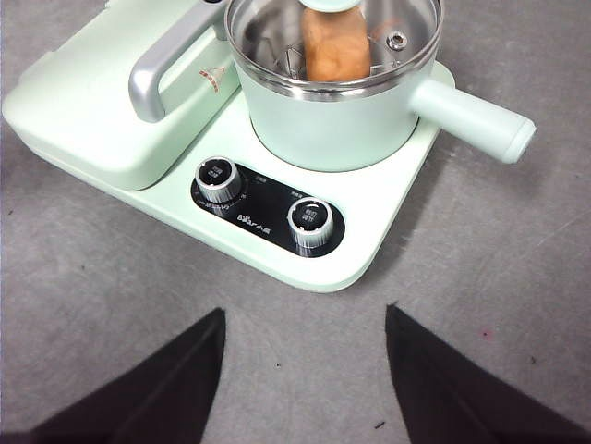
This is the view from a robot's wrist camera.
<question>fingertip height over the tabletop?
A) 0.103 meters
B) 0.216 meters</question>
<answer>B</answer>
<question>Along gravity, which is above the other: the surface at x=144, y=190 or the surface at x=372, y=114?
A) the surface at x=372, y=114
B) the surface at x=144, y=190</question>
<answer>A</answer>
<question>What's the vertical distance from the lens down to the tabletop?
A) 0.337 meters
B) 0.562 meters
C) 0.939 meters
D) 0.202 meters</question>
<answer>A</answer>
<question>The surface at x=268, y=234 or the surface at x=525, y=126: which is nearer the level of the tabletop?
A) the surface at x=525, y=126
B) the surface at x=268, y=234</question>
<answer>B</answer>
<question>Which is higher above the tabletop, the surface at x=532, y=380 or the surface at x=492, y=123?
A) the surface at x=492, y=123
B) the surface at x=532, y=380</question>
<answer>A</answer>
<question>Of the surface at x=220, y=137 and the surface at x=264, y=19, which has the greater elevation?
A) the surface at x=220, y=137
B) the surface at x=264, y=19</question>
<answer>B</answer>
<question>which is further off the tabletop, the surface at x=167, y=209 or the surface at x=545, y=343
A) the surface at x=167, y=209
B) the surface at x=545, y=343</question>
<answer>A</answer>
